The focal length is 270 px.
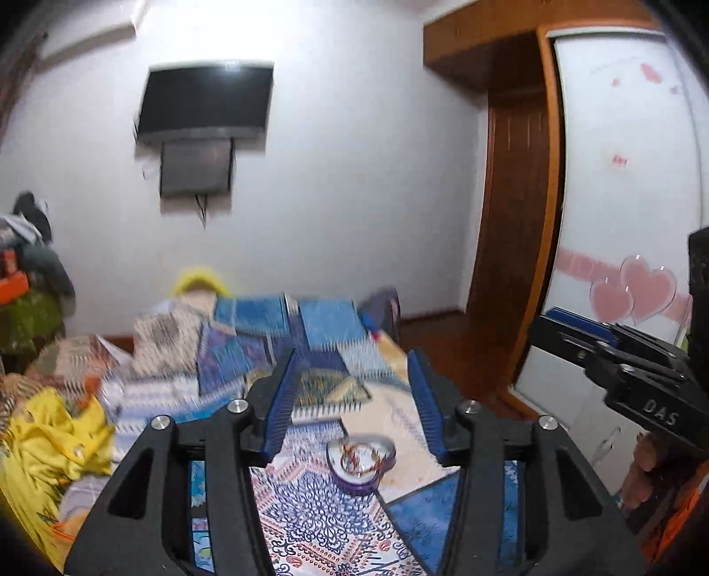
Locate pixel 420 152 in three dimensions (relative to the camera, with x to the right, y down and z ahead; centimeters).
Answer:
(45.4, -92.9, 169.7)

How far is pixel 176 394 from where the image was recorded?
18.70 inches

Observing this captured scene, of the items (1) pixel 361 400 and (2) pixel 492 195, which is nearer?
(1) pixel 361 400

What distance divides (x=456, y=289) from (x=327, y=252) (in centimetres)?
126.5

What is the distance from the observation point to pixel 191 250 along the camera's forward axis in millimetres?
1275

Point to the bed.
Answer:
(309, 522)

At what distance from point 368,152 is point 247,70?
897 mm

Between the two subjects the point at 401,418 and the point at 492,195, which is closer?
the point at 401,418

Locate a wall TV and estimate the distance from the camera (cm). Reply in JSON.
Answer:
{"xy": [205, 102], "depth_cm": 99.0}

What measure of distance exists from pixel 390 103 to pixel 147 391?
6.250 feet

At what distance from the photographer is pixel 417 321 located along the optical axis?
7.161 feet

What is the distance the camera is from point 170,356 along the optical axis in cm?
54.1

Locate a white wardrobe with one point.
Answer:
(629, 177)

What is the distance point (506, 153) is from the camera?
168.8 cm

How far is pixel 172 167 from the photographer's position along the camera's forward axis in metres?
1.035

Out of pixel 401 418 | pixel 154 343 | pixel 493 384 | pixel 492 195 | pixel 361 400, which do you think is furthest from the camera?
pixel 492 195

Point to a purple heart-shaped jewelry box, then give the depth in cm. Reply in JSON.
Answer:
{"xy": [361, 461], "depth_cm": 31.6}

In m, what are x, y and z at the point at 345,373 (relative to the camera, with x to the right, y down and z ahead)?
(-0.024, 0.237, 0.713)

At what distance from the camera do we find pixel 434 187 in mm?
1840

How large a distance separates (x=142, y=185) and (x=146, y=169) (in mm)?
91

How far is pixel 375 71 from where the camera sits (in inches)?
53.72

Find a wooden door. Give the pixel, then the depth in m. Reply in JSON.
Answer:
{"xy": [509, 247], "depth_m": 1.795}
